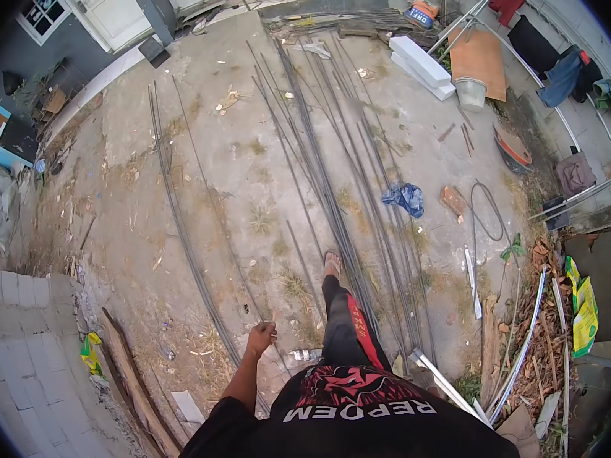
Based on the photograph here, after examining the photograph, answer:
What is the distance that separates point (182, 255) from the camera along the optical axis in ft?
4.605

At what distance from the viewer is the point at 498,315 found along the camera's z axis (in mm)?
1209

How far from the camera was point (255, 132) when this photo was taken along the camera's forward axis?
146.1 cm

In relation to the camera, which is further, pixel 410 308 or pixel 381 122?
pixel 381 122

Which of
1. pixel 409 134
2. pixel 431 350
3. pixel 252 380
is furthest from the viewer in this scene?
pixel 409 134

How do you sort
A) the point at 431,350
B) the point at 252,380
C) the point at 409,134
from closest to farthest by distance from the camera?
the point at 252,380 → the point at 431,350 → the point at 409,134

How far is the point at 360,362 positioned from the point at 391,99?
5.348ft

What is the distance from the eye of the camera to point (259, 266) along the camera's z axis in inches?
52.99

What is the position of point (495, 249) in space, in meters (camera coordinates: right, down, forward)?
(1.314, 0.133, 1.233)

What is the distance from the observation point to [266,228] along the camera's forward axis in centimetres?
138.2

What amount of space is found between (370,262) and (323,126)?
90.9 centimetres

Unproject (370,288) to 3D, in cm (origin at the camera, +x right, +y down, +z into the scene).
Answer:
(37.0, 34.2, 128.5)

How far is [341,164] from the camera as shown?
4.592 ft

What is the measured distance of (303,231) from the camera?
1367 millimetres

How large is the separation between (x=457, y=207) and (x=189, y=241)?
68.24 inches

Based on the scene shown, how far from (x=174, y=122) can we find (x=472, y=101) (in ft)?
7.478

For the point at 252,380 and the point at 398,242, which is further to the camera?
the point at 398,242

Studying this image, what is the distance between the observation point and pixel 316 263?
4.371ft

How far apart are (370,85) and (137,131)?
194.0cm

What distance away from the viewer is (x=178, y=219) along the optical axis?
1431mm

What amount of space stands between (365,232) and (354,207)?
159 millimetres

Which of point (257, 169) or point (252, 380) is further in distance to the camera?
point (257, 169)

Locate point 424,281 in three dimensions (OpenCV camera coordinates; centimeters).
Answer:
(72.1, 31.2, 126.5)
